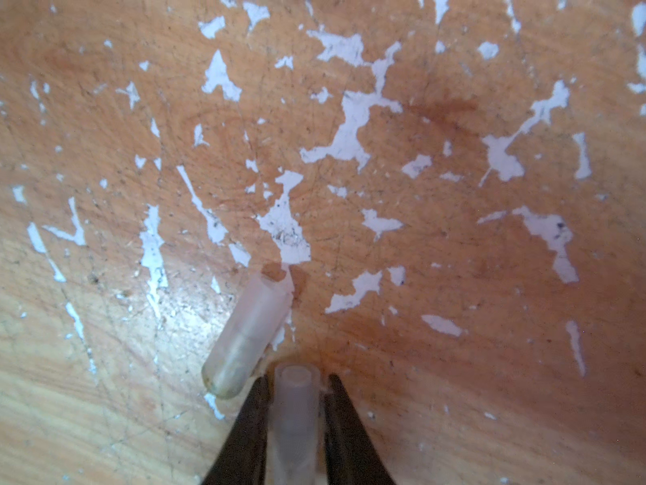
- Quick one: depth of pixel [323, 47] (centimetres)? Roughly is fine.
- ~9 centimetres
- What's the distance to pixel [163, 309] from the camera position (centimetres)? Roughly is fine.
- ~9 centimetres
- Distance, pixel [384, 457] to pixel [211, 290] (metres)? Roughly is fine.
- ~0.08 metres
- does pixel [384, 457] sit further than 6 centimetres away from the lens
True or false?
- true
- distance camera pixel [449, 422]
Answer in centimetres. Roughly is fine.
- ~10 centimetres
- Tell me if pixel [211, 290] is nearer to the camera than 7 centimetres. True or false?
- false
